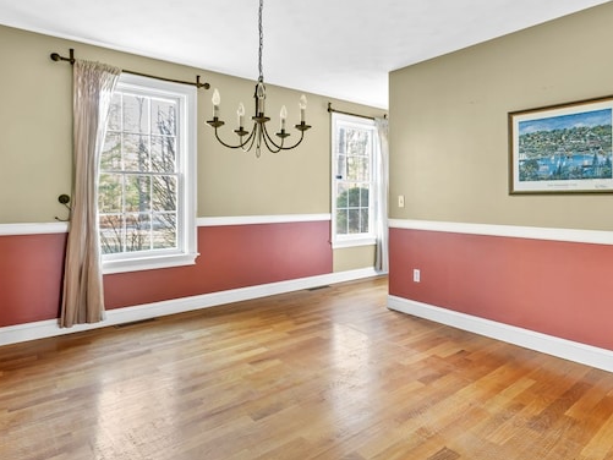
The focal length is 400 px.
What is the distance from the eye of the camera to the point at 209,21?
3.10 metres

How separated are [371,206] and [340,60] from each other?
2.62 m

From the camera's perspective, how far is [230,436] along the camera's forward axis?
2.10 metres

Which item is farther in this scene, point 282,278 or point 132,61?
point 282,278

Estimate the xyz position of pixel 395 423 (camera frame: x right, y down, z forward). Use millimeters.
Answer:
(481, 1053, 2243)

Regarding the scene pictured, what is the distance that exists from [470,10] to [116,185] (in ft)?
11.2

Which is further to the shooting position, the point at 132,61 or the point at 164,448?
the point at 132,61

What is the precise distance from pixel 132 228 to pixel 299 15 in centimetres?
254

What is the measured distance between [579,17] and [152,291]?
435 cm

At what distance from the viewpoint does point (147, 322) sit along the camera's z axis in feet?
12.7

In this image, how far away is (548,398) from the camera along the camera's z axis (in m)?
2.58

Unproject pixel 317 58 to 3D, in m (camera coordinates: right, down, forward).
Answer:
(0.10, -1.74, 3.96)

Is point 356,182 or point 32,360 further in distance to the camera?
point 356,182

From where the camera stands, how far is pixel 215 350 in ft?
10.5

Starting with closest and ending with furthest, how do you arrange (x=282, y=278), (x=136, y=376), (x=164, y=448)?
(x=164, y=448)
(x=136, y=376)
(x=282, y=278)

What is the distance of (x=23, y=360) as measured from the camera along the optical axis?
295 centimetres

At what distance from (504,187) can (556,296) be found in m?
0.96

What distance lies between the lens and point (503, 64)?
344 cm

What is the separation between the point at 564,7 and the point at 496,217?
166 centimetres

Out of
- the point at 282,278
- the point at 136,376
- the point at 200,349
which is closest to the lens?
the point at 136,376

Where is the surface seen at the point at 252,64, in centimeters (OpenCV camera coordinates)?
(-57, -175, 411)

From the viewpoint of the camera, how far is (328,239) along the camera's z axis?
18.2 feet

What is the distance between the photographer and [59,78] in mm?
3378
